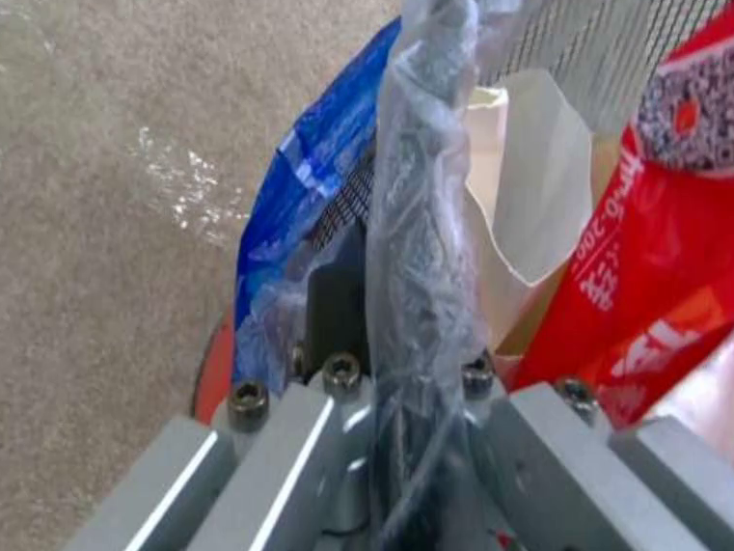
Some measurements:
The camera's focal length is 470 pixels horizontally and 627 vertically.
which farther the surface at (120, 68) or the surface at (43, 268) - The surface at (120, 68)
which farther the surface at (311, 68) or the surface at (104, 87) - The surface at (311, 68)
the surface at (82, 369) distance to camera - 247 mm
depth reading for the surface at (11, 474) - 221 mm
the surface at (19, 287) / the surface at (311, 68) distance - 238 mm
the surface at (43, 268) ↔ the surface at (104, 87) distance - 92 mm
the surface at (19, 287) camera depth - 234 mm
